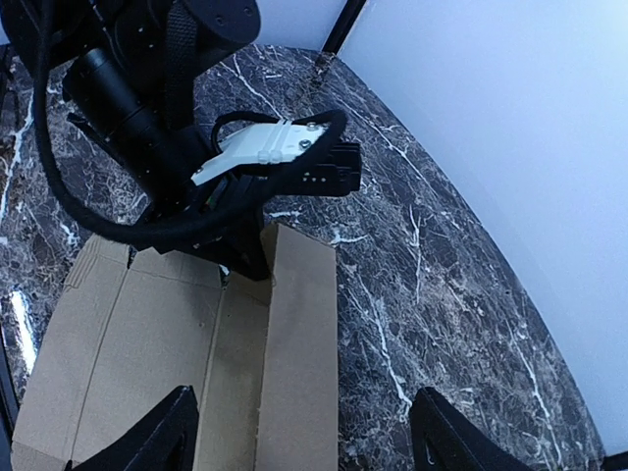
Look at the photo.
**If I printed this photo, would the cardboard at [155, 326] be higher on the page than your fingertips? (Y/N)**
Y.

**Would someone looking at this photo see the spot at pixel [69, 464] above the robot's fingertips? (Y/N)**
N.

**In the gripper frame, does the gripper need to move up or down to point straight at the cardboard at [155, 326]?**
Down.

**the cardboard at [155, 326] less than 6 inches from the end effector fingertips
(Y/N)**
N.

